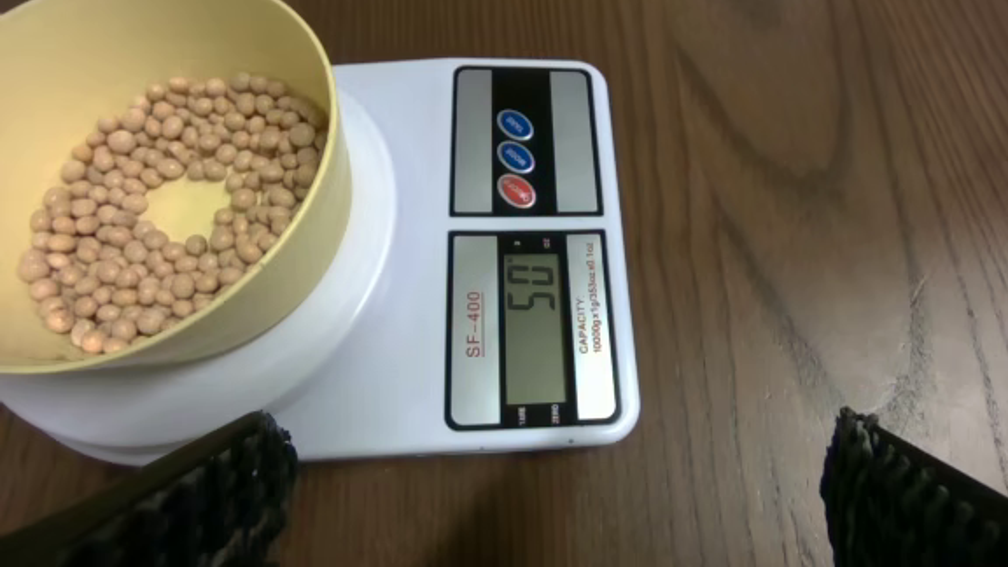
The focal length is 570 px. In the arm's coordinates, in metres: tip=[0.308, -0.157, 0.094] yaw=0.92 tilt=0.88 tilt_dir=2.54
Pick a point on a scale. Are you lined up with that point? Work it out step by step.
Scale: at (452, 347)
Spot straight below the gripper: (579, 478)
Gap right in the image ≈ -0.040 m
Gap up in the image ≈ 0.039 m
Image right, in the arm's axes = (cos(yaw), sin(yaw)) = (cos(0.92), sin(0.92)) = (0.606, 0.796)
Image up, in the arm's axes = (-sin(yaw), cos(yaw)) = (-0.796, 0.606)
Move = gap right * image right + gap up * image up = -0.040 * (0.606, 0.796) + 0.039 * (-0.796, 0.606) = (-0.055, -0.008) m
Goal = tip + move = (0.308, -0.157) + (-0.055, -0.008) = (0.253, -0.165) m
Length of the move = sqrt((-0.055)^2 + (-0.008)^2) = 0.056 m
Lined up (within 0.02 m)? 0.056 >= 0.02, so no
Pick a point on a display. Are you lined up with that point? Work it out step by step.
Display: at (531, 303)
Spot straight below the gripper: (579, 478)
Gap right in the image ≈ -0.015 m
Gap up in the image ≈ 0.055 m
Image right, in the arm's axes = (cos(yaw), sin(yaw)) = (cos(0.92), sin(0.92)) = (0.606, 0.796)
Image up, in the arm's axes = (-sin(yaw), cos(yaw)) = (-0.796, 0.606)
Move = gap right * image right + gap up * image up = -0.015 * (0.606, 0.796) + 0.055 * (-0.796, 0.606) = (-0.053, 0.021) m
Goal = tip + move = (0.308, -0.157) + (-0.053, 0.021) = (0.255, -0.136) m
Length of the move = sqrt((-0.053)^2 + 0.021^2) = 0.057 m
Lined up (within 0.02 m)? 0.057 >= 0.02, so no
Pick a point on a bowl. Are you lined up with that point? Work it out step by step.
Bowl: at (126, 30)
Spot straight below the gripper: (579, 478)
Gap right in the image ≈ -0.140 m
Gap up in the image ≈ 0.128 m
Image right, in the arm's axes = (cos(yaw), sin(yaw)) = (cos(0.92), sin(0.92)) = (0.606, 0.796)
Image up, in the arm's axes = (-sin(yaw), cos(yaw)) = (-0.796, 0.606)
Move = gap right * image right + gap up * image up = -0.140 * (0.606, 0.796) + 0.128 * (-0.796, 0.606) = (-0.187, -0.034) m
Goal = tip + move = (0.308, -0.157) + (-0.187, -0.034) = (0.121, -0.191) m
Length of the move = sqrt((-0.187)^2 + (-0.034)^2) = 0.190 m
Lined up (within 0.02 m)? 0.190 >= 0.02, so no
